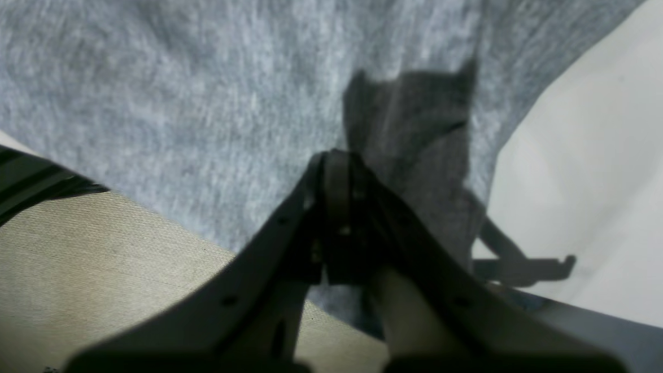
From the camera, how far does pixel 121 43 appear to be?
129 mm

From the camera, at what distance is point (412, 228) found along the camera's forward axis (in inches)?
3.19

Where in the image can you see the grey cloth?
(204, 96)

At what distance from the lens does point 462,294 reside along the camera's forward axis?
0.060m

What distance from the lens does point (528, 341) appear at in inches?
1.92

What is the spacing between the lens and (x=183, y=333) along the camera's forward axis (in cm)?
5.0
